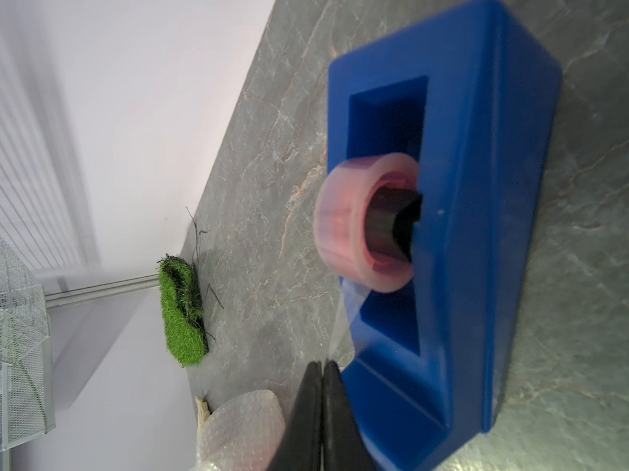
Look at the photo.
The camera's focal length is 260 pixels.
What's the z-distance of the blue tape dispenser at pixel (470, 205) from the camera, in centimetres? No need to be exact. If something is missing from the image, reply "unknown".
The depth is 7 centimetres.
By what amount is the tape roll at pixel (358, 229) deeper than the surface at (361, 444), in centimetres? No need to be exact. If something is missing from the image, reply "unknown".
Close to 2 centimetres.
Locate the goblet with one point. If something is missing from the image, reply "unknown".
unknown
